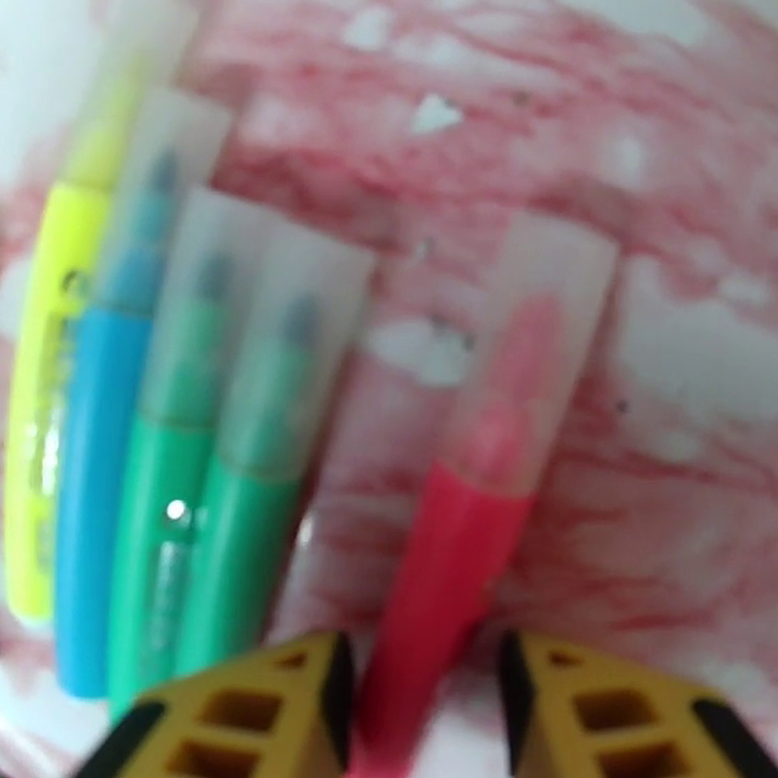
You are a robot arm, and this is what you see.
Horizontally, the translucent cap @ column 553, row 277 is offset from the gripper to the right.
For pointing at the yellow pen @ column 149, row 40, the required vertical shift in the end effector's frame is up.
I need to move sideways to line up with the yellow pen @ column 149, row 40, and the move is 0.054 m to the left.
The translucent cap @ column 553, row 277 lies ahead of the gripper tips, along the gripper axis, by 0.016 m.
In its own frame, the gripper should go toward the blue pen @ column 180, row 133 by 0.043 m to the left and 0.083 m up.
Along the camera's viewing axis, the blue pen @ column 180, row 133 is 0.079 m out.
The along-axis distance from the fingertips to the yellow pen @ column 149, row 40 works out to 0.043 m.
